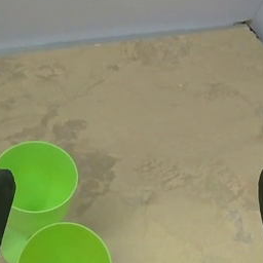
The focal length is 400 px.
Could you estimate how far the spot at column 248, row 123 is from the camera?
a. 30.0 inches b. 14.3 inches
a

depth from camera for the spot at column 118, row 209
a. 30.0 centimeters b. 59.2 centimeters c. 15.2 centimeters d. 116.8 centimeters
b

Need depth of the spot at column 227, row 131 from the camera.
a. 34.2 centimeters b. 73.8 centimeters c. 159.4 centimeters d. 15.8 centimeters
b

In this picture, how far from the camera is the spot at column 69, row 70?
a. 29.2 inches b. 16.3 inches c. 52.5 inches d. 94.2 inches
a

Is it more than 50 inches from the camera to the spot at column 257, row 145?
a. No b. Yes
a

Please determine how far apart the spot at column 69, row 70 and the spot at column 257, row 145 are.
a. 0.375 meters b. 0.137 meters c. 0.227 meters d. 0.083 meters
a

